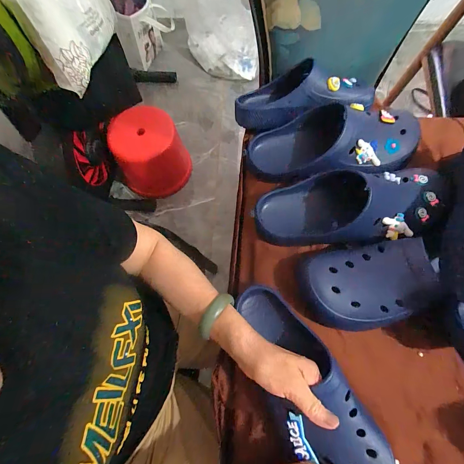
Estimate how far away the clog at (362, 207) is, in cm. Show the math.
Opposite edges: (254, 212), (448, 202)
Real size ~ 30.6 cm
Size in the image = sqrt((448 - 254)**2 + (212 - 202)**2) = 194 px
Focal length ~ 270 px
Distance from the camera = focal length * real size / size in the image = 270 * 30.6 / 194 = 42.6 cm
